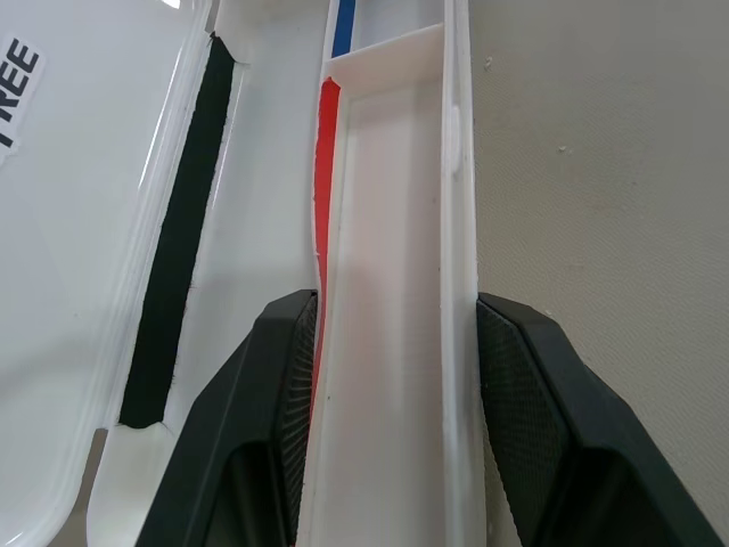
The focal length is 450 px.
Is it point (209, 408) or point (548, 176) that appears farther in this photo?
point (548, 176)

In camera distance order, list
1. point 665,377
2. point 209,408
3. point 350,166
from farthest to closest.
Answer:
point 350,166 → point 665,377 → point 209,408

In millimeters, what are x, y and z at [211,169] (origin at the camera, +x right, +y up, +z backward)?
(-51, 35, -148)

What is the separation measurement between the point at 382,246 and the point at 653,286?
2.56 inches

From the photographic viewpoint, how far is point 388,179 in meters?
0.130

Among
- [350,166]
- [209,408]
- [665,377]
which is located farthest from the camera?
[350,166]

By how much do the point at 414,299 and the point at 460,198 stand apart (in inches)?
1.09

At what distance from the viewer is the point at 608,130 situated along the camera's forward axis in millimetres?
118

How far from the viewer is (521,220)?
0.363 ft

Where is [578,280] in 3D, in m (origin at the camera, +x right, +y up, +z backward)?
(0.049, -0.001, -0.103)

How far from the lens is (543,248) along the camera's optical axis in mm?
107

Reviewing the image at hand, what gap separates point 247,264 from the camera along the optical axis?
5.11 inches

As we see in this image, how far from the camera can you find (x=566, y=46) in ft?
0.425

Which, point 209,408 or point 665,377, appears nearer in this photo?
point 209,408

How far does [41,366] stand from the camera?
0.105 metres

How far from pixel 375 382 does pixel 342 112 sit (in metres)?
0.083

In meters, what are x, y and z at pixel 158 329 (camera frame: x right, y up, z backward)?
(-0.057, -0.015, -0.124)

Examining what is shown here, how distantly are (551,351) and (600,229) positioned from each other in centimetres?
4.9

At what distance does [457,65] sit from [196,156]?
3.33 inches

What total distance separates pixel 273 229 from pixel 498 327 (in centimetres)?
7.4

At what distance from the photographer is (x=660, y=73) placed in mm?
122

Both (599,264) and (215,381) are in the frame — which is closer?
(215,381)

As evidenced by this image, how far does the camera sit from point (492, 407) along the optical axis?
8.6cm
